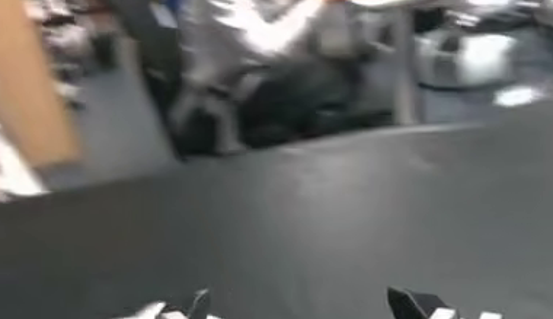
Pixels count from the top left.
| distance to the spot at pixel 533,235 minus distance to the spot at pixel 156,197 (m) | -0.24 |
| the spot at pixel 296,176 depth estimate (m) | 0.62 |
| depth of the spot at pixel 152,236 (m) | 0.58 |
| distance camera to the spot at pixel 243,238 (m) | 0.53 |
